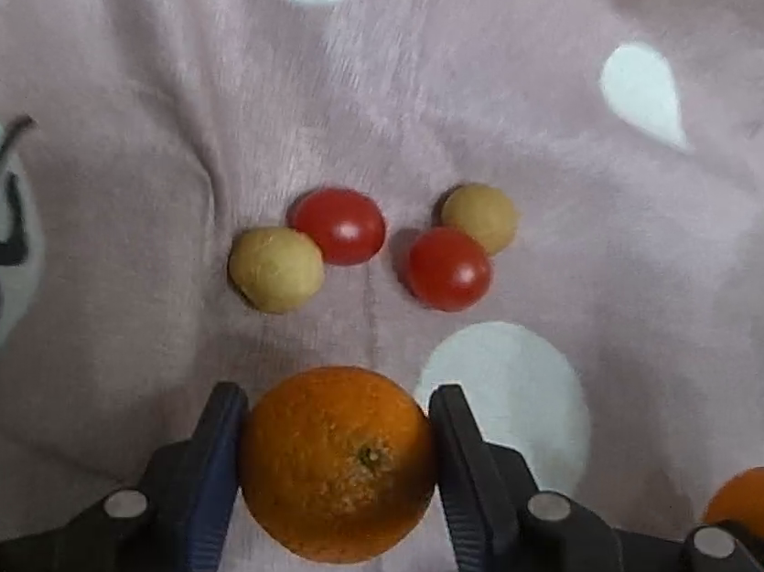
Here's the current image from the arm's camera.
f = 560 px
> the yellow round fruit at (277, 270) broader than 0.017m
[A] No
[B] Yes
B
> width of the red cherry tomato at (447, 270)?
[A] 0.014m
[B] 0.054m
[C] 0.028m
C
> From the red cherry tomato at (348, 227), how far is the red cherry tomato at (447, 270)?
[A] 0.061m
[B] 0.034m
B
